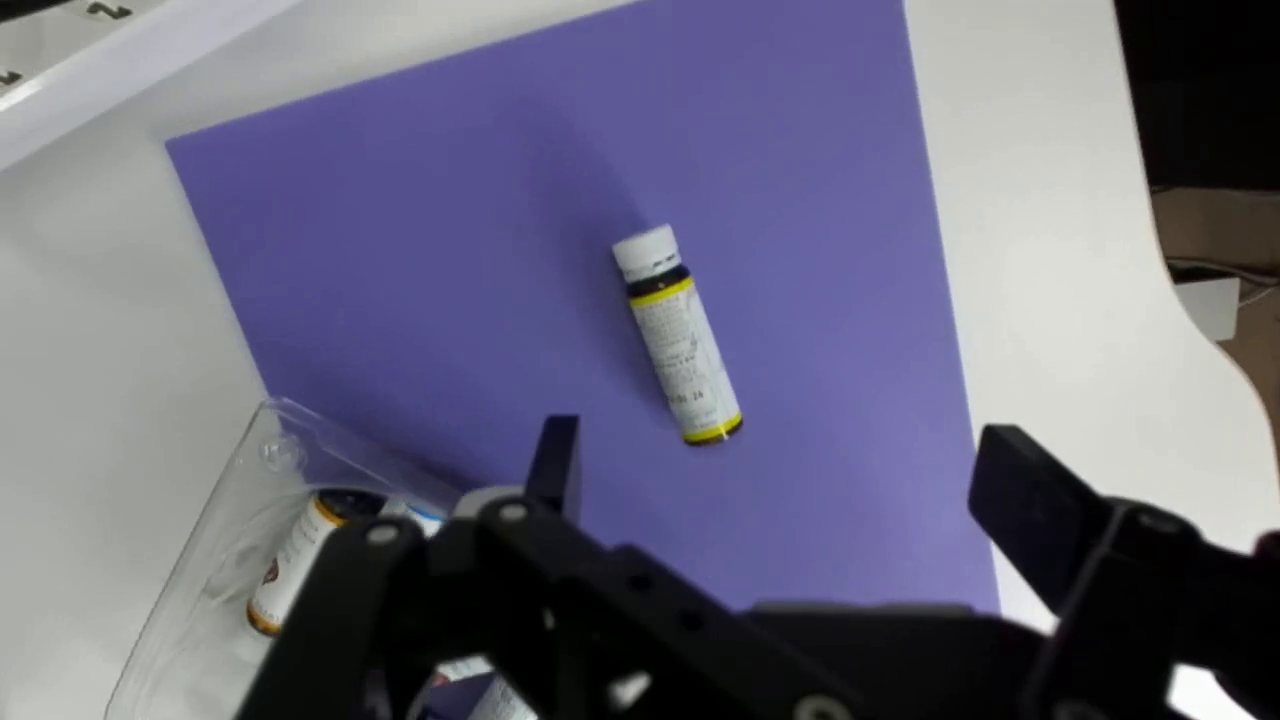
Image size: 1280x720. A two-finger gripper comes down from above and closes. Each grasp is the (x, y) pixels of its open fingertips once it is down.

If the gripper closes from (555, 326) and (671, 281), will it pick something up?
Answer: No

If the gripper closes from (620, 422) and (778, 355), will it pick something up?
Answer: Yes

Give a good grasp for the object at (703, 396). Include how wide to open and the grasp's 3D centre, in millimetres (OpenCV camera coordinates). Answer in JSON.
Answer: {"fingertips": [[619, 353], [736, 310]], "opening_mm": 46, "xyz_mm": [12, -12, 272]}

